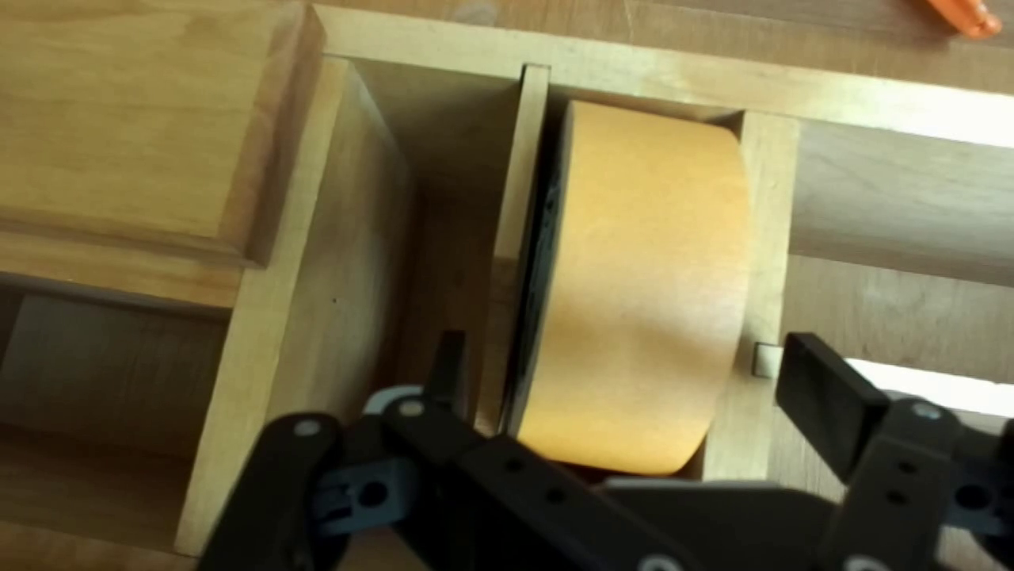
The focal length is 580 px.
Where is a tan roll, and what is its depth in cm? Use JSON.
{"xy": [642, 314], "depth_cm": 15.3}
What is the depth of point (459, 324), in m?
0.311
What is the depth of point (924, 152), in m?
0.191
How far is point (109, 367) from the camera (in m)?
0.314
